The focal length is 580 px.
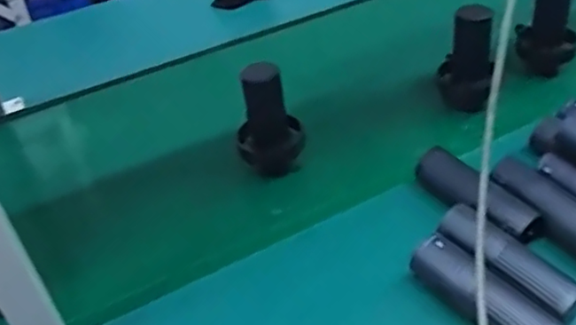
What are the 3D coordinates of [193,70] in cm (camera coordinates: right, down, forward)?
(-18.2, -17.6, 109.9)

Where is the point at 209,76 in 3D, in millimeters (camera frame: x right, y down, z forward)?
(-155, -168, 1125)

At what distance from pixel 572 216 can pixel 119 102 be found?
0.764 metres

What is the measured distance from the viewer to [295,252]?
2.392 ft

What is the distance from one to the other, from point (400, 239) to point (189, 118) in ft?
1.758

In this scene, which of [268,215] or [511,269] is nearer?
[511,269]

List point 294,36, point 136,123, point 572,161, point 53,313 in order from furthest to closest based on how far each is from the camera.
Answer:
point 294,36, point 136,123, point 572,161, point 53,313

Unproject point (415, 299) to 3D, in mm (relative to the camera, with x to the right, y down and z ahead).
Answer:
(147, 158, 693)

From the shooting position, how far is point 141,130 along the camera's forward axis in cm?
109.6

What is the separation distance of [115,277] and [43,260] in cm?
10.0

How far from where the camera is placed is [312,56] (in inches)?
50.13

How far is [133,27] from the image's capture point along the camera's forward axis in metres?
1.424

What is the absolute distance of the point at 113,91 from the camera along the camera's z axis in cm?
105.4

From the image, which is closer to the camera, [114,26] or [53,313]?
[53,313]

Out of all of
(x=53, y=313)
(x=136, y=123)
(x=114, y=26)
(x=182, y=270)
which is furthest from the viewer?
(x=114, y=26)

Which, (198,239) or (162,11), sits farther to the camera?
(162,11)

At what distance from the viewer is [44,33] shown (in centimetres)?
133.5

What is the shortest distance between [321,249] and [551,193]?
289 mm

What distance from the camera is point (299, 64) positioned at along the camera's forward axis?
1261 millimetres

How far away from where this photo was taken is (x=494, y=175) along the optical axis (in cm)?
75.3

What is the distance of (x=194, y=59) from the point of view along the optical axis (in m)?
1.118

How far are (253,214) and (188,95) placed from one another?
32.2 centimetres
